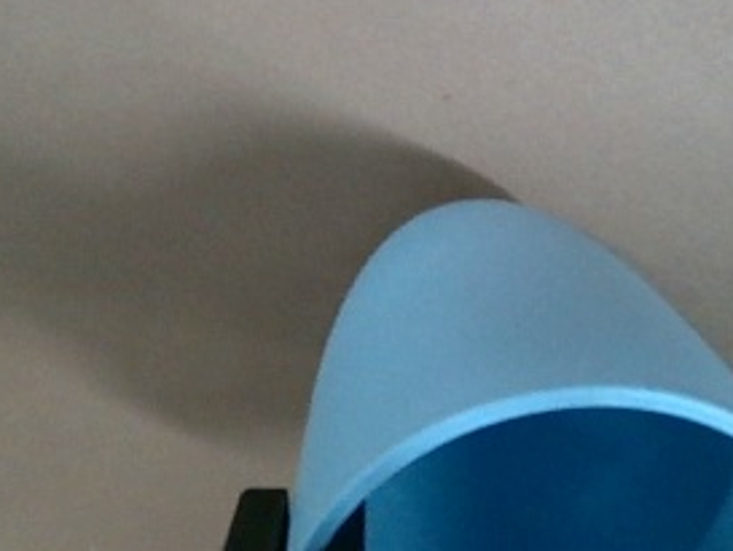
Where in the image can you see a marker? No marker in view, so I can't say.
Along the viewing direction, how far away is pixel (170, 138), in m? 0.221 m
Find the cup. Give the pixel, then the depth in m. (573, 458), 0.221 m
